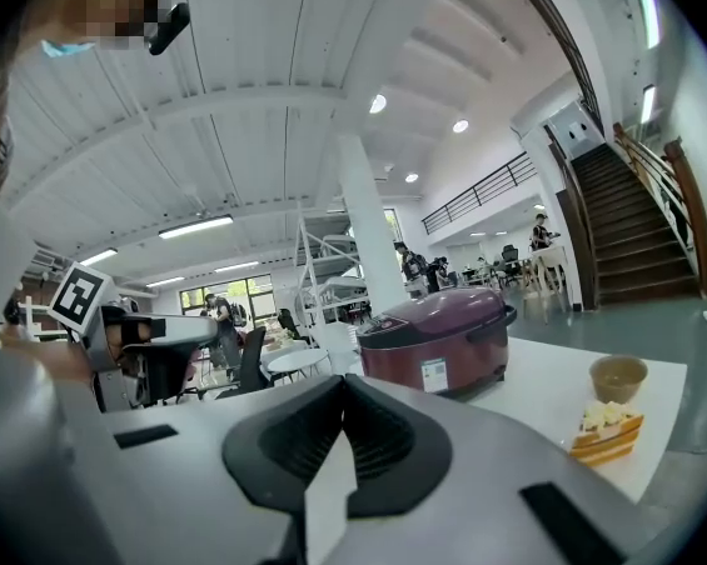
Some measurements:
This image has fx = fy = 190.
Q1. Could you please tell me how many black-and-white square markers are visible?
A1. One marker.

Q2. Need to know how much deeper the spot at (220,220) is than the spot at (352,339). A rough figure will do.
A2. 1 foot

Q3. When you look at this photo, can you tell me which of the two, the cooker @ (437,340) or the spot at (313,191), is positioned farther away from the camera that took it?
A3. the spot at (313,191)

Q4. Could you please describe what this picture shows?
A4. A wide-angle view from a gripper shows a white table with a maroon appliance, a small brown bowl and a piece of layered food, in a bright, high-ceilinged room with people in the background and stairs to the right.

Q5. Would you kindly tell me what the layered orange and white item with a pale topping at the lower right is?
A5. It looks like a slice of layered cake.

